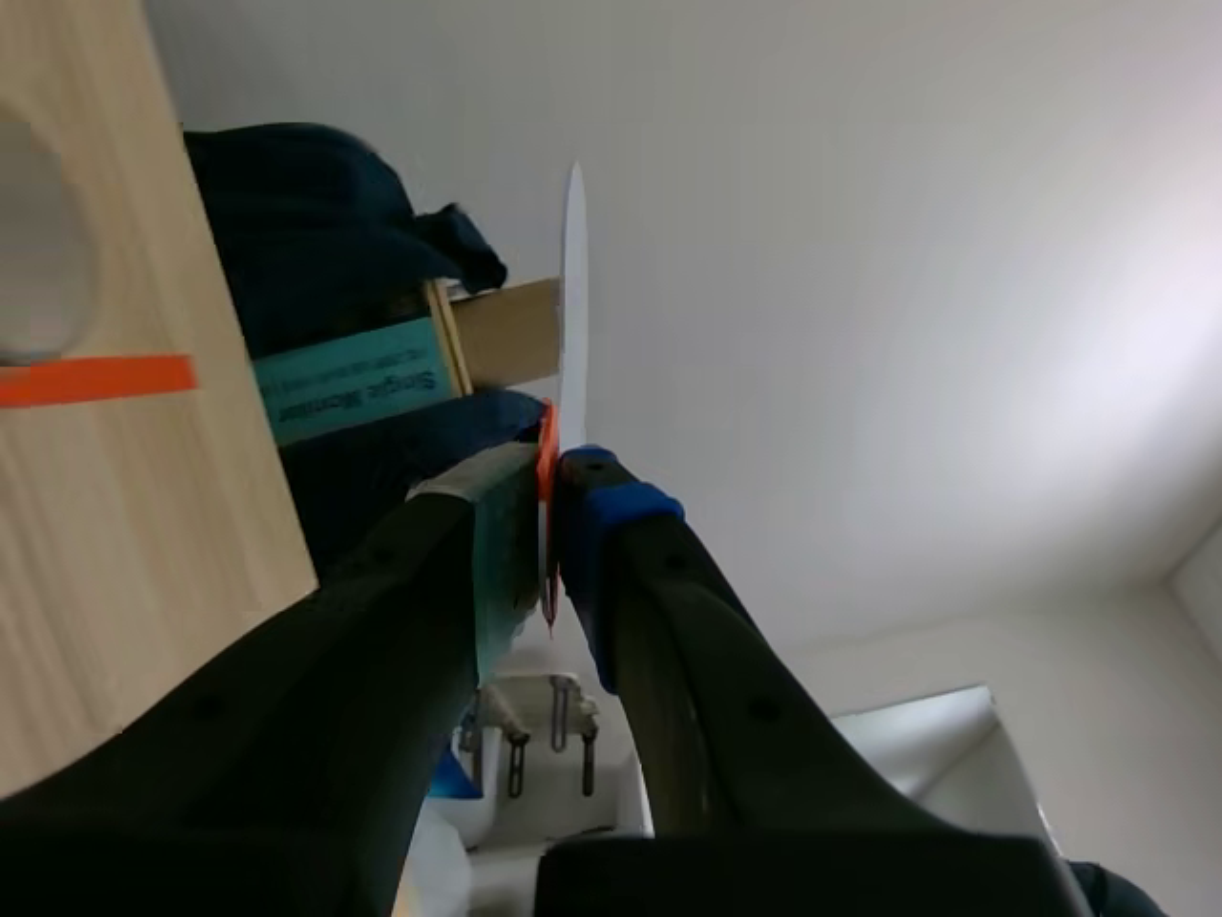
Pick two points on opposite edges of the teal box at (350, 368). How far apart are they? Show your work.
Actual span ≈ 6.5 cm
Endpoints: (342, 338), (365, 423)
Span in pixels = √((365 − 342)² + (423 − 338)²) = 88 px
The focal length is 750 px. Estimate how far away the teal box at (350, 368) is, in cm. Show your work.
Distance from the camera = focal length × actual span ÷ span in pixels = 750 × 6.5 ÷ 88 = 55.4 cm
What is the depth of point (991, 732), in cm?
219.8
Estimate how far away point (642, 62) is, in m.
0.840
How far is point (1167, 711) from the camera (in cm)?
205.7
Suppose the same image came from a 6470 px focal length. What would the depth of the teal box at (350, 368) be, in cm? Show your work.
Distance from the camera = focal length × actual span ÷ span in pixels = 6470 × 6.5 ÷ 88 = 477.9 cm
